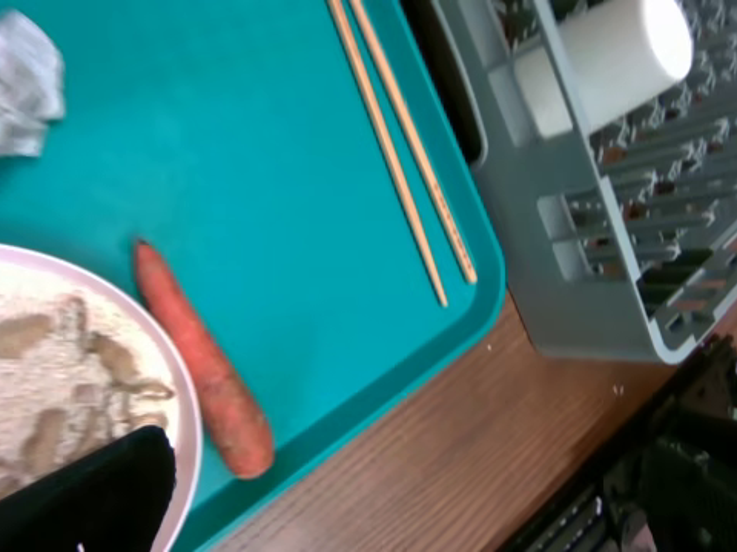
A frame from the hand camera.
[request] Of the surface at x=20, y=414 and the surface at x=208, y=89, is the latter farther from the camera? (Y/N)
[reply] Y
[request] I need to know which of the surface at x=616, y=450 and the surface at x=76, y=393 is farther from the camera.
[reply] the surface at x=616, y=450
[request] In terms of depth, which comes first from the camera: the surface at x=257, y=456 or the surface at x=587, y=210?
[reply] the surface at x=257, y=456
